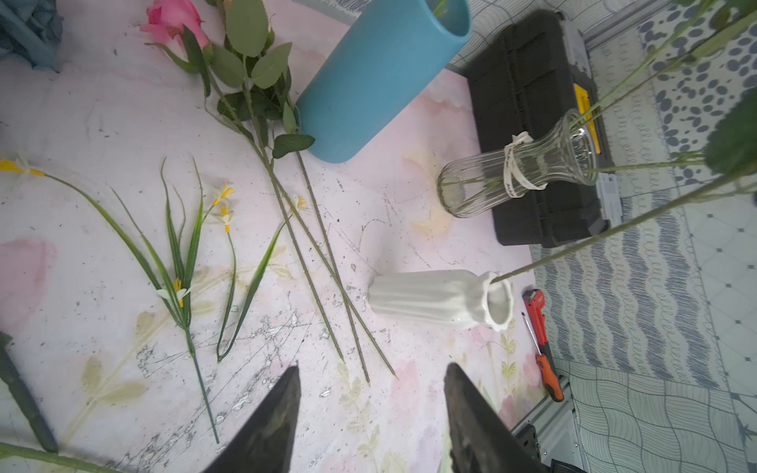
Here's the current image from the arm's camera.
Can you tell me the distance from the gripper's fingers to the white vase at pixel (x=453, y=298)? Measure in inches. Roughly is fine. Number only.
7
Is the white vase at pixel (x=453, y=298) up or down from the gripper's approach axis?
down
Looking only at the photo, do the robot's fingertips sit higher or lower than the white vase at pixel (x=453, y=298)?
lower
